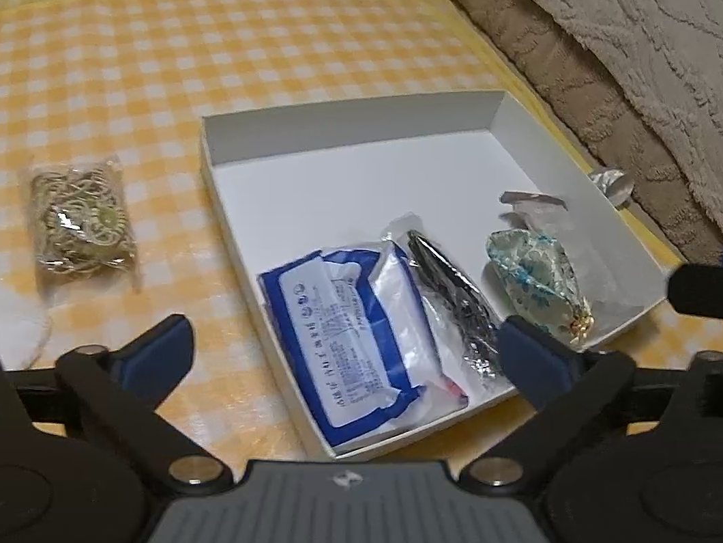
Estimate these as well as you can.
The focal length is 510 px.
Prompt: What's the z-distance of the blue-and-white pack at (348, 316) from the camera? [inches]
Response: About 11.2 in.

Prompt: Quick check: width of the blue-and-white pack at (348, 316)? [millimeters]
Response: About 86 mm.

